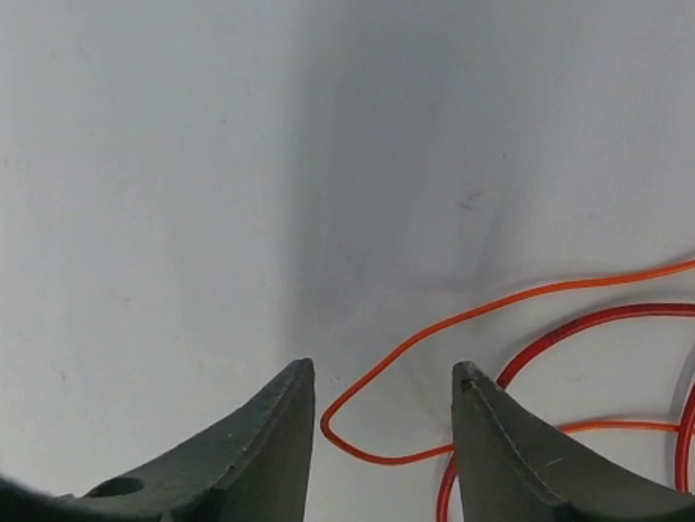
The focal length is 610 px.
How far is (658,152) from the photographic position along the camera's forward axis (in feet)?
0.48

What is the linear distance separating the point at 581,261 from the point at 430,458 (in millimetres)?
70

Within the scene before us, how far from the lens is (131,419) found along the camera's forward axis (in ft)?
0.59

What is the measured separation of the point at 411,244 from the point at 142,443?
0.10m

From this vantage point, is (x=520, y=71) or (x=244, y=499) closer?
(x=244, y=499)

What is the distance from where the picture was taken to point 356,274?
0.16 m

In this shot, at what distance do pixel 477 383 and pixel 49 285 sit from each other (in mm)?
121

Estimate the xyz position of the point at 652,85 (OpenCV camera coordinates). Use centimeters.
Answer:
(7.2, -4.2, 14.2)

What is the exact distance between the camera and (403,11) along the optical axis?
0.478 ft

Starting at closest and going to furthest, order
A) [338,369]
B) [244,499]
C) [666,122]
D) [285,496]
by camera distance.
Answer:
1. [244,499]
2. [285,496]
3. [666,122]
4. [338,369]

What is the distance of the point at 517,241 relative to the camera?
155 mm

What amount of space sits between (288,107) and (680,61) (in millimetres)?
94

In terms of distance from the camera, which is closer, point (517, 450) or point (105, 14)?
point (517, 450)

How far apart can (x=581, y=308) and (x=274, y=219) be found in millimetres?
84

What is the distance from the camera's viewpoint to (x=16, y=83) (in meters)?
0.16

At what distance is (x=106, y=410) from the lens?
180 mm

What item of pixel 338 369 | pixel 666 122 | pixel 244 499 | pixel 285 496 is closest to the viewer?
pixel 244 499

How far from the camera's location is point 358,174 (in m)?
0.16

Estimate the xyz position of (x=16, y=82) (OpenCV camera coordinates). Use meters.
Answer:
(-0.082, -0.044, 0.160)

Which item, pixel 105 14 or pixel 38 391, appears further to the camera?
pixel 38 391

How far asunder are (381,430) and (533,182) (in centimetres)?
8.0

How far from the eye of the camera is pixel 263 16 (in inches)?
5.89

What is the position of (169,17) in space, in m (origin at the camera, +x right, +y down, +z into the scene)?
(-0.042, -0.058, 0.152)
